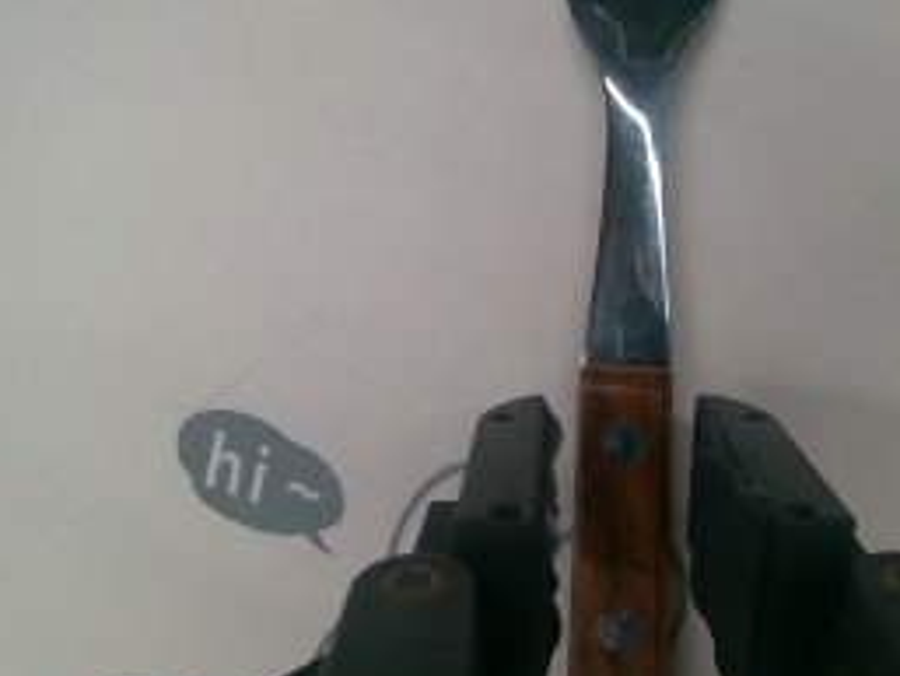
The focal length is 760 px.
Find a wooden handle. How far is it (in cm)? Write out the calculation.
Location: (621, 548)
Edge pixels: (573, 599), (667, 603)
Size in pixels = sqrt((667 - 573)^2 + (603 - 599)^2) = 94 px
Physical size ≈ 1.1 cm
Distance = focal length * physical size / size in pixels = 760 * 1.1 / 94 = 8.9 cm
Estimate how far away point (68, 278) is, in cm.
13.3
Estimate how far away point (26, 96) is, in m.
0.13
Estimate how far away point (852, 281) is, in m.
0.11
